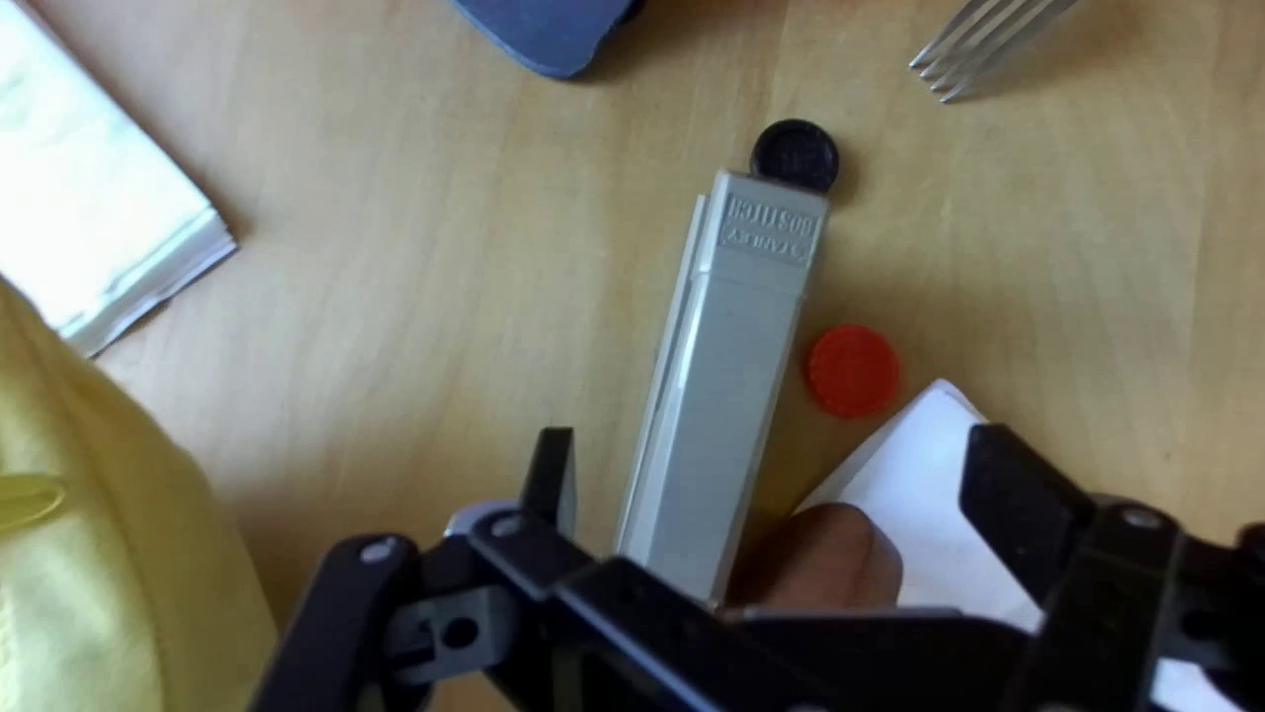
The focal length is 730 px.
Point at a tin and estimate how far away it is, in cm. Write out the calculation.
Pixel: (829, 557)
Edges: (749, 556), (900, 558)
Size in the image = √((900 − 749)² + (558 − 556)²) = 151 px
True size ≈ 4.8 cm
Depth = focal length × true size / size in the image = 730 × 4.8 / 151 = 23.2 cm
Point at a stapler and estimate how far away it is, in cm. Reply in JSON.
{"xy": [726, 366], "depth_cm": 19.1}
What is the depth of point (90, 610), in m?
0.160
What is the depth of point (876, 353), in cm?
25.5
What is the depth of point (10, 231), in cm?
24.1
